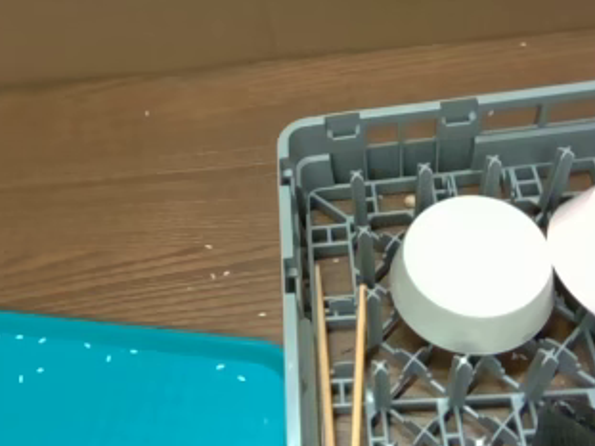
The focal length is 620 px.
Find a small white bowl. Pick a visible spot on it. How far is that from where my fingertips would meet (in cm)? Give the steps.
Where the fingertips would meet: pixel (242, 432), depth ≈ 9.5 cm
Small white bowl: pixel (471, 280), depth ≈ 42.3 cm
Forward = object depth - fingertip depth = 42.3 - 9.5 = 32.8 cm
Right of the fingertips ≈ 15.6 cm
Down from the fingertips ≈ 1.7 cm
Distance = √(forward² + right² + down²) = √(32.8² + 15.6² + 1.7²) = 36.4 cm
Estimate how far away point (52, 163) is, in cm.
71.0
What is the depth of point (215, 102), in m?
0.71
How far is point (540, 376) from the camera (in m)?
0.40
